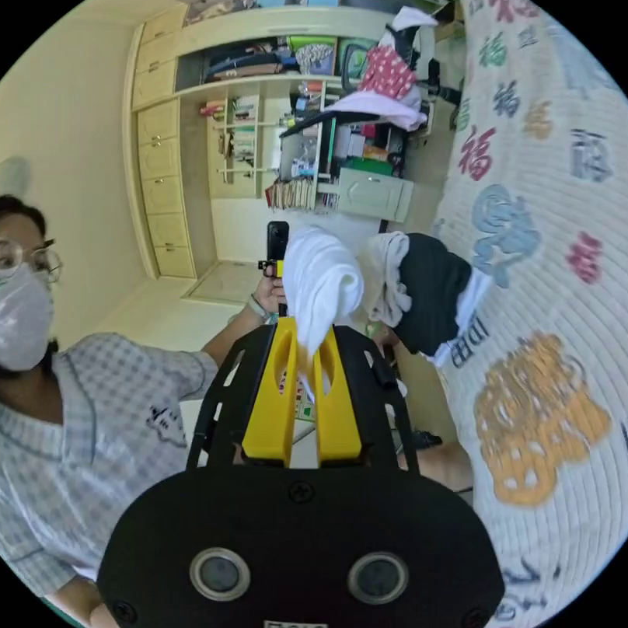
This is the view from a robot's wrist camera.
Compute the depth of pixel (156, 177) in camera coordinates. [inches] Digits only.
63
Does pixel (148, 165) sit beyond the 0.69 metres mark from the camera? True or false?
True.
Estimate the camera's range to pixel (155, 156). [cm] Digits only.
145
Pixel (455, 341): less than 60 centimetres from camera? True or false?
True.
